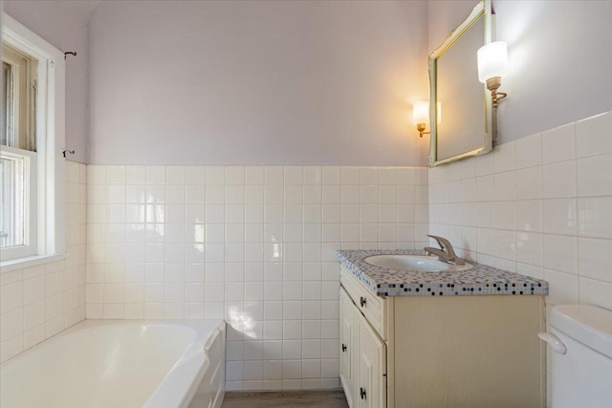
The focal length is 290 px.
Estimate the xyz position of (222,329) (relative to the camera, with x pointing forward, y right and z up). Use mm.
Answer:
(1746, -496, -743)

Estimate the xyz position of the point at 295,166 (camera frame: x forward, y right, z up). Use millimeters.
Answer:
(1881, -70, 238)

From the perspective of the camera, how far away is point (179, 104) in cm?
186

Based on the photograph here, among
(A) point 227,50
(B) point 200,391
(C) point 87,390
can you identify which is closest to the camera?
(B) point 200,391

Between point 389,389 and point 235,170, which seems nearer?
point 389,389

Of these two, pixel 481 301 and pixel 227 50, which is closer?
pixel 481 301

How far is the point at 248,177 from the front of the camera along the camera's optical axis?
1.86 m

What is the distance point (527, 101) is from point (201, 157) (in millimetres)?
1693

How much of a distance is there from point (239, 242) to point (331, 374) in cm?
101

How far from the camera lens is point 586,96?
3.10 ft

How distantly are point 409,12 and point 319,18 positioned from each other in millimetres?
592

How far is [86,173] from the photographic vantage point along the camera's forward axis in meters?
1.83

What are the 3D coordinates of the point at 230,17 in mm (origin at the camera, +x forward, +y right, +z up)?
(1874, -478, 1187)

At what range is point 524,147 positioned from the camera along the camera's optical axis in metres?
1.18

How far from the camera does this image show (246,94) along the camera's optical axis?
1880mm

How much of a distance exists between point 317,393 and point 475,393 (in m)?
1.07

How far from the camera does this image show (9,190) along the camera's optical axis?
148 centimetres

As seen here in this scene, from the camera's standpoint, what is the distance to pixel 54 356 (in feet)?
4.84

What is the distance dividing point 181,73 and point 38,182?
1.01m

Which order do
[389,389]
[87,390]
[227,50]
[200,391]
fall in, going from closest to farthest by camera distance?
[389,389], [200,391], [87,390], [227,50]

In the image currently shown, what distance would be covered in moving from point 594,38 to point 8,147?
2.43 m

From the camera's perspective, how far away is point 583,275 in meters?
0.94

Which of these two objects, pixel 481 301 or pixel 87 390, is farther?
pixel 87 390
